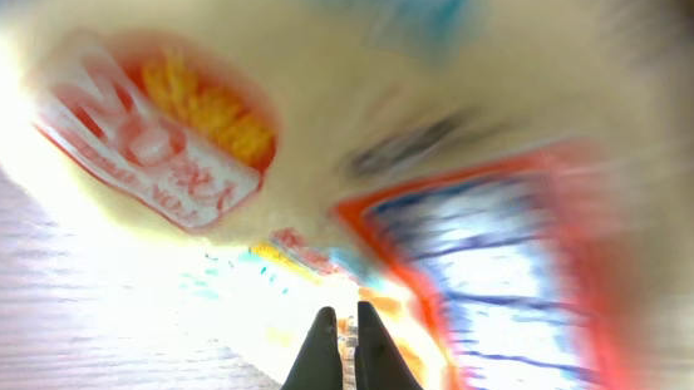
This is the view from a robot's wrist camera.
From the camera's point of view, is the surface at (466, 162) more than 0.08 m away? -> yes
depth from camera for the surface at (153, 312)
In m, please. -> 0.12 m
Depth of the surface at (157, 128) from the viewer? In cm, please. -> 10 cm
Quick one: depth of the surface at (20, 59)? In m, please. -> 0.08 m
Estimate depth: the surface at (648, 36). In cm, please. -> 13 cm
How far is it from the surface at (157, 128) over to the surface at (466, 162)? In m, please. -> 0.09 m
